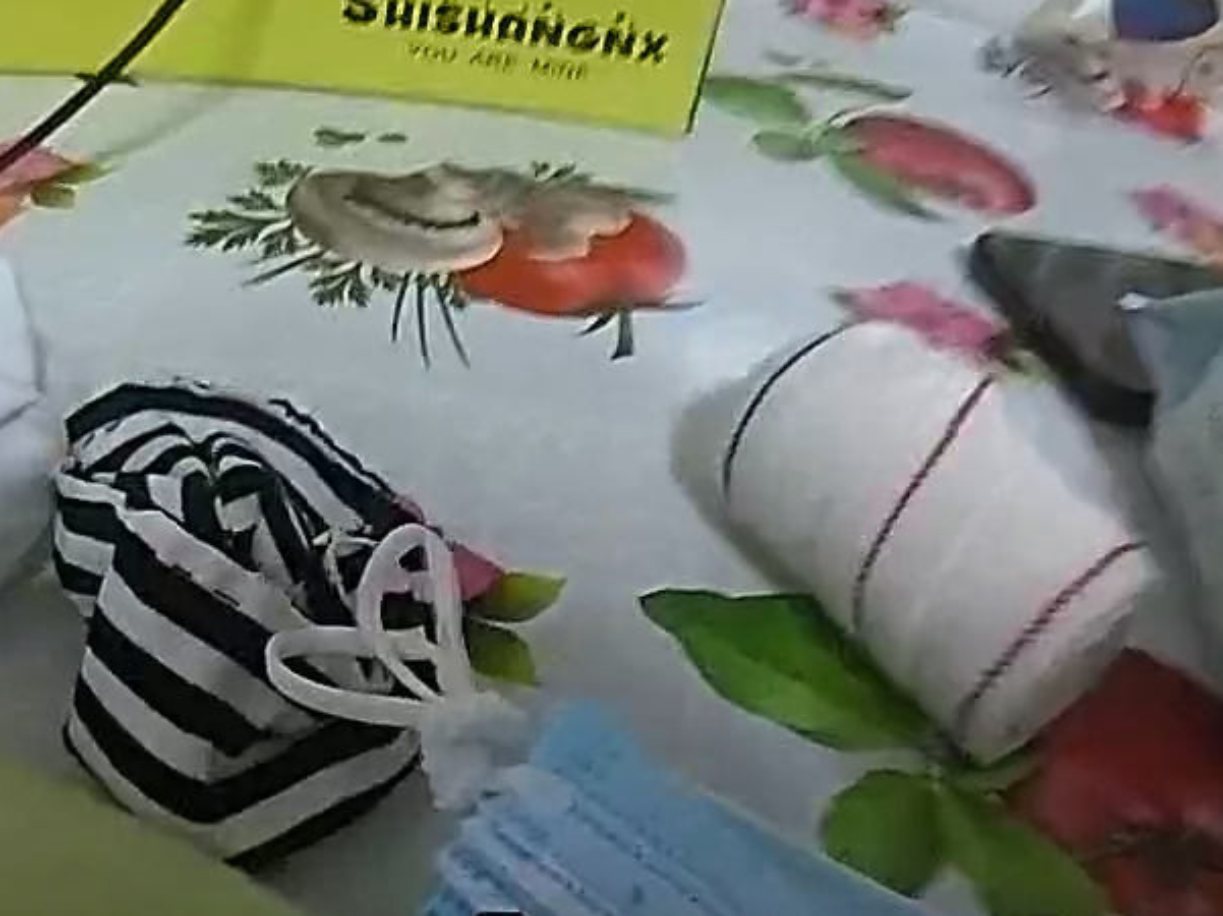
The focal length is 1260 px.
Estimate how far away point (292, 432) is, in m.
0.20
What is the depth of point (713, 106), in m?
0.38
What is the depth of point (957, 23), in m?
0.50
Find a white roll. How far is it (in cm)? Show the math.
Position in the image: (869, 465)
Endpoints: (830, 615), (1017, 422)
Apparent span = √((1017 − 830)² + (615 − 422)²) = 269 px
Physical span ≈ 4.5 cm
Depth = focal length × physical span / apparent span = 1260 × 4.5 / 269 = 21.1 cm
